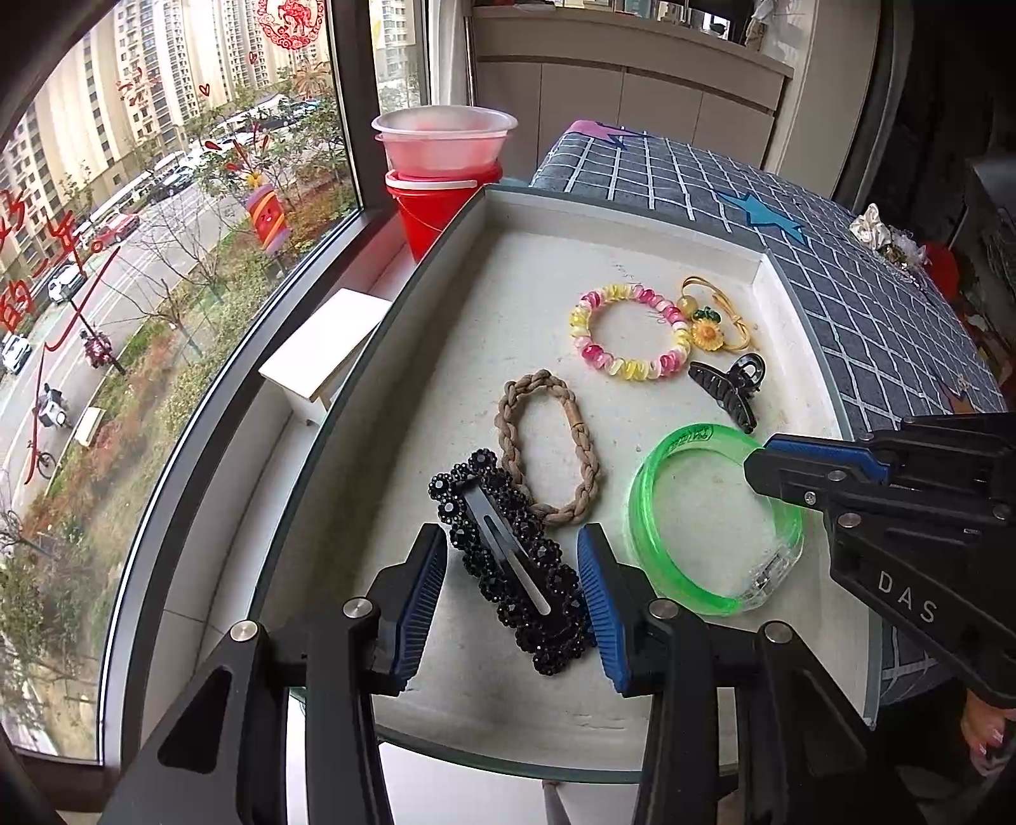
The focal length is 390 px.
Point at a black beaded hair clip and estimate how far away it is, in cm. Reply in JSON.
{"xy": [520, 568], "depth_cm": 12.1}
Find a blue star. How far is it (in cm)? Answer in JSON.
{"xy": [760, 216], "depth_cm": 32.7}
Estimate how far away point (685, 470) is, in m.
0.150
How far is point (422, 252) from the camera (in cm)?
108.1
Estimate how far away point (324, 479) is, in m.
0.121
